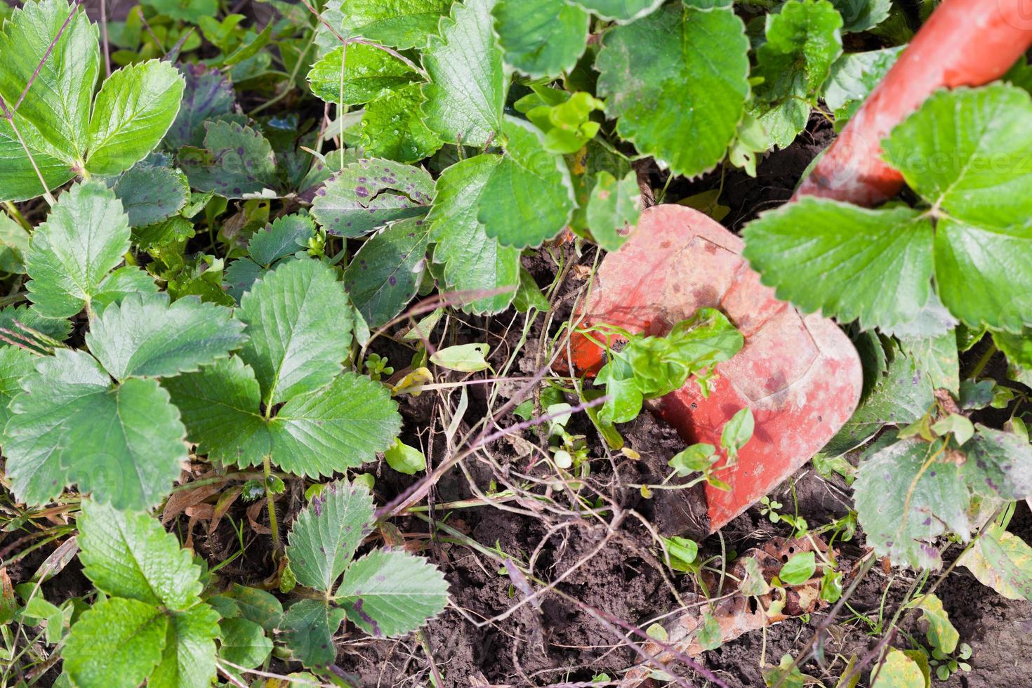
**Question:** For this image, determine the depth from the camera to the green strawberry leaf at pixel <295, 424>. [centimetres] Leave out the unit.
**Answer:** 36.5

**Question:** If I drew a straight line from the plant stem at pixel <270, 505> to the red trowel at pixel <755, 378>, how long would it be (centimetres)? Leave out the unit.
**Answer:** 18.7

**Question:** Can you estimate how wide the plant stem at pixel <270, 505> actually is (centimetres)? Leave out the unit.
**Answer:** 0.3

